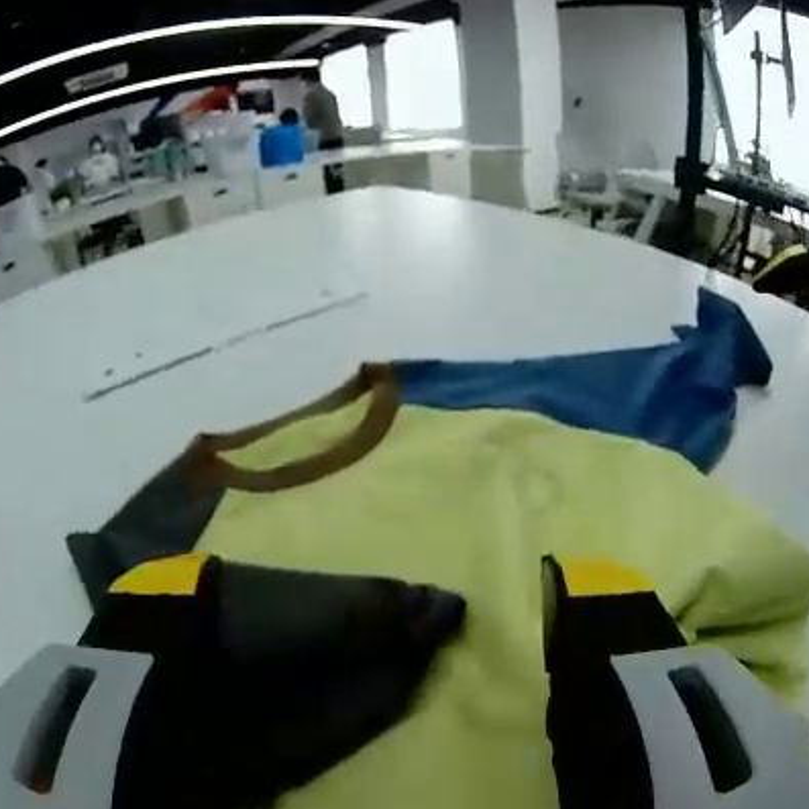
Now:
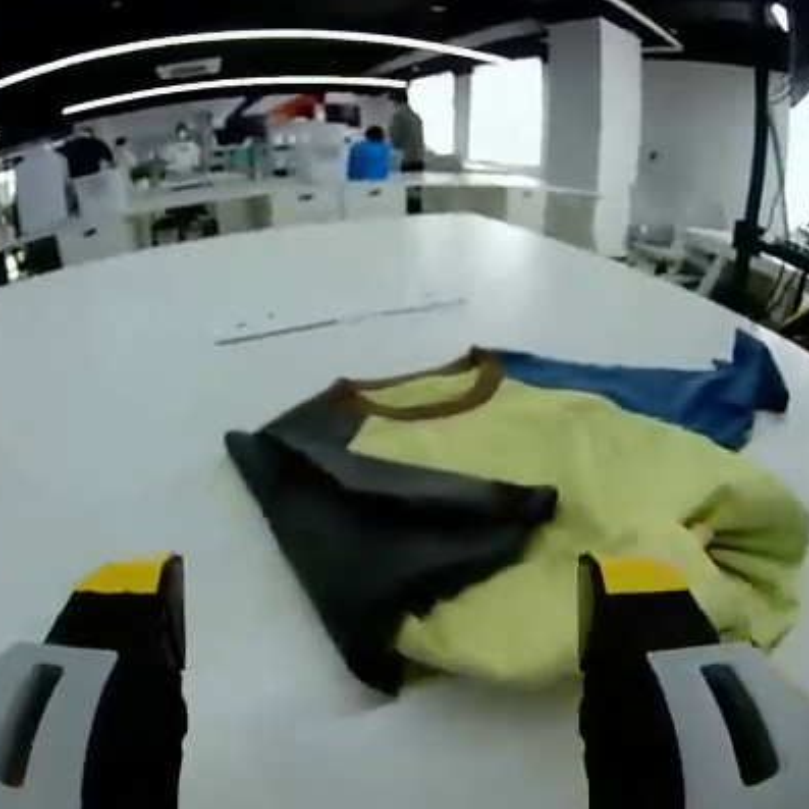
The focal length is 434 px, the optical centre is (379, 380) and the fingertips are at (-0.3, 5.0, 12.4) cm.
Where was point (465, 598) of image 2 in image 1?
[324, 786]
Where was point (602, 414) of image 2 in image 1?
[534, 439]
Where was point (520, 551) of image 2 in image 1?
[408, 702]
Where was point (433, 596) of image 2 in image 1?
[272, 789]
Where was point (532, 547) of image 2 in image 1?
[430, 688]
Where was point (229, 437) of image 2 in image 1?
[70, 542]
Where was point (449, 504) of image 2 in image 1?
[301, 645]
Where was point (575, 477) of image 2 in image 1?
[495, 558]
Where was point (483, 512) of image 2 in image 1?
[352, 647]
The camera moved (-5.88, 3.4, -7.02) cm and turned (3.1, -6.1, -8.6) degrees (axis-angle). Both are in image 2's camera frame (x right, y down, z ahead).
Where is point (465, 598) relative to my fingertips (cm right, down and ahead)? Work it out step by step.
Same point in image 1: (324, 786)
Lens distortion: too large to triangulate
Estimated depth ≈ 15.2 cm
Right of the camera ≈ 3.4 cm
Down from the camera ≈ 8.5 cm
Offset = (right, down, depth) - fingertips = (3.4, 8.5, 15.2) - (-0.3, 5.0, 12.4) = (3.7, 3.5, 2.8) cm
Between the fingers? no
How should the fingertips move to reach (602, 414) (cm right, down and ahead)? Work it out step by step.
Same point in image 1: (534, 439)
Lens distortion: large, but it has little effect on this depth
Without the rotation = (534, 439) rotated by (-3.1, 6.1, 8.6) degrees = (577, 494)
Parallax in y = 494 - 414 = 80 px
Pixels from centre = 494 - 380 = 114 px
Depth = (focal length × move down - pixels from centre × move ahead) / parallax = (434 × 3.4 - 114 × (-7.02)) / 80 = (1475.6 - (-800.28)) / 80 = 2275.88 / 80 = 28.4 cm
Right of the camera ≈ 16.1 cm
Down from the camera ≈ 2.5 cm
Offset = (right, down, depth) - fingertips = (16.1, 2.5, 28.4) - (-0.3, 5.0, 12.4) = (16.4, -2.5, 16.0) cm
Between the fingers? no
